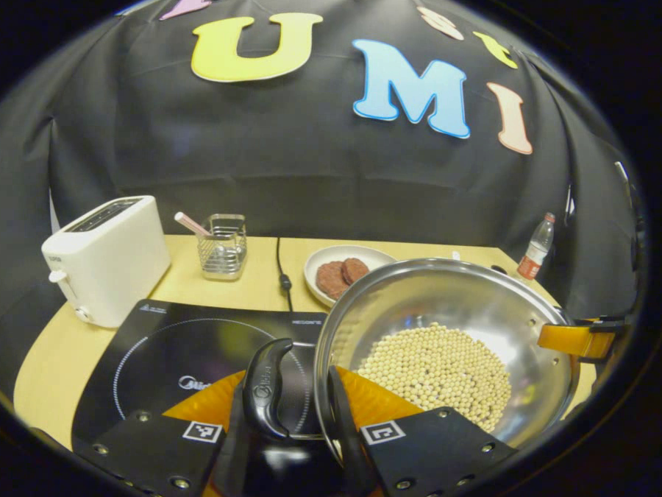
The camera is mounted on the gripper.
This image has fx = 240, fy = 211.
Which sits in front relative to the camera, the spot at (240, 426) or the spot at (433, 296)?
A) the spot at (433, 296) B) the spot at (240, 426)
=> B)
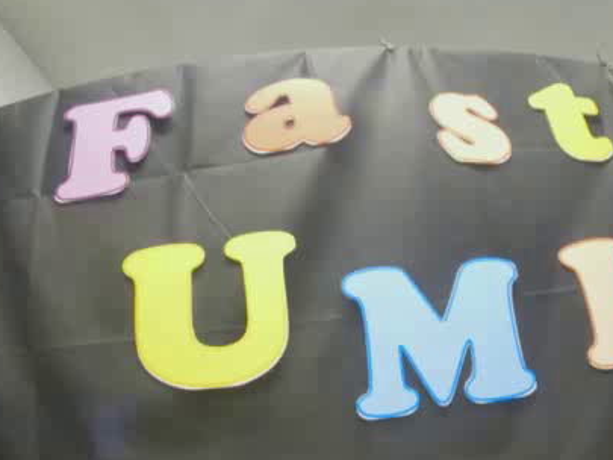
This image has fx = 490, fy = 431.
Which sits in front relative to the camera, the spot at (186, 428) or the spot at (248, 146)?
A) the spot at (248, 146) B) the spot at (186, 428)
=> B)
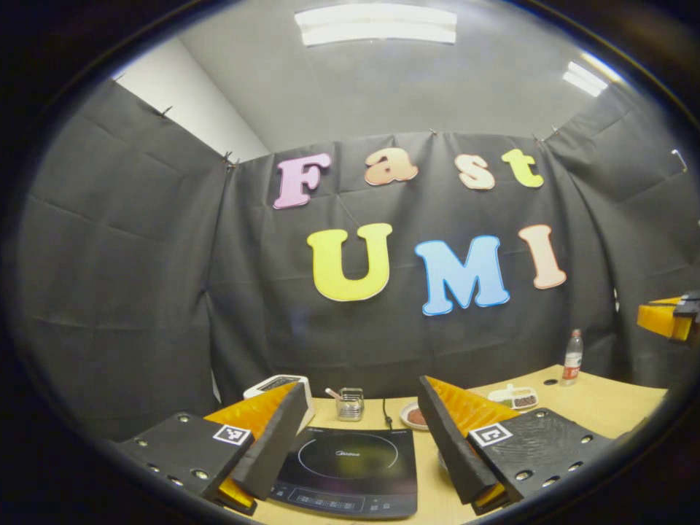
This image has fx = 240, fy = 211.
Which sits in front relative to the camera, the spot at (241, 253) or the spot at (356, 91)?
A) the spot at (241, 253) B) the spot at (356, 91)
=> A)
